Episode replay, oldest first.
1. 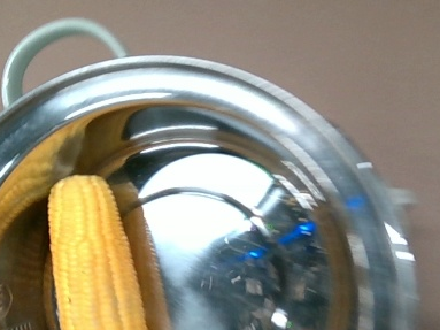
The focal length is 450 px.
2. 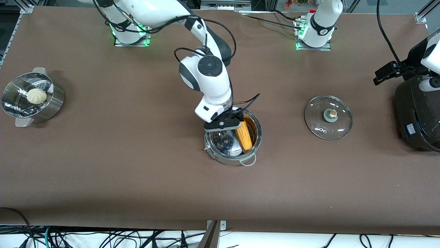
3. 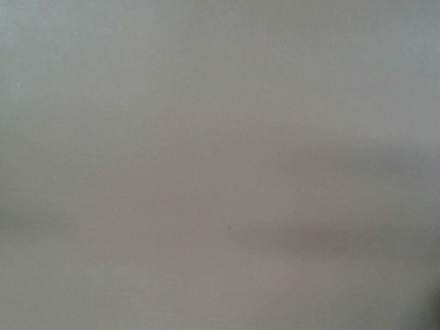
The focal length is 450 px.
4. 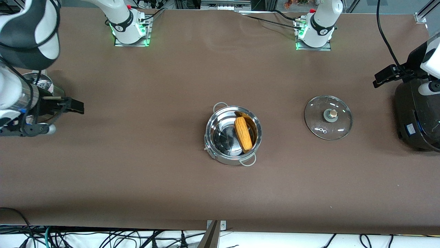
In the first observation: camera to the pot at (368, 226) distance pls about 0.200 meters
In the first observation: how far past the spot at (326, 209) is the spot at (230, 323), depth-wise about 0.056 meters
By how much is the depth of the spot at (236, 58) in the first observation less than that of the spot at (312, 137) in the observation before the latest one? 0.161 meters
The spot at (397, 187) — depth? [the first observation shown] about 0.320 meters
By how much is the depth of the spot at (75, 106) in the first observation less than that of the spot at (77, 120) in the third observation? 0.278 meters
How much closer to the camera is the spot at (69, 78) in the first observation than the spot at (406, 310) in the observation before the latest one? 0.335 meters
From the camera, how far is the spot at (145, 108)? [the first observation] about 0.243 meters
